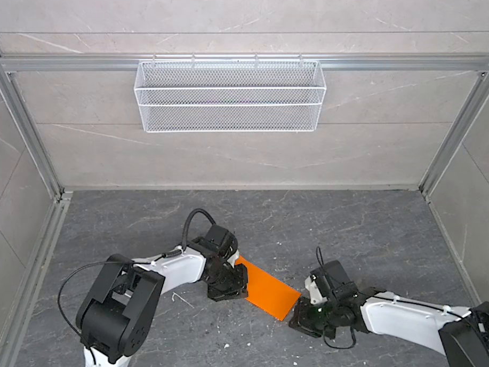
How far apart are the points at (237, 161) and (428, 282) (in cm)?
63.0
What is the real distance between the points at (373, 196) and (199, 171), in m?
0.555
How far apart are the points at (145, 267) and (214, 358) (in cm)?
39.0
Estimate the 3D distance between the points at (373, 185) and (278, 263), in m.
0.470
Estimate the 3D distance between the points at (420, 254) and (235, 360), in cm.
60.2
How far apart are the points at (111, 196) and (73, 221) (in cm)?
13.8
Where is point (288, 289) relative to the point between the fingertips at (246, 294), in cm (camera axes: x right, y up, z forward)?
11.2, 1.0, 2.0
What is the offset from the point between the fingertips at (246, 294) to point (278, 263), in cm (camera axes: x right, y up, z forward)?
9.0, 7.2, 6.4
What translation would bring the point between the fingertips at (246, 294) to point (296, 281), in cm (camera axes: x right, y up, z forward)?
13.3, 2.8, 2.7
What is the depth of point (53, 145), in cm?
115.1
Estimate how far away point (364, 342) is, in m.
0.920
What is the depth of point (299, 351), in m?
0.900
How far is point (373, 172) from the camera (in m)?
1.237
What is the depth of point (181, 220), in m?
1.162
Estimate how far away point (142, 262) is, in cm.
61.1
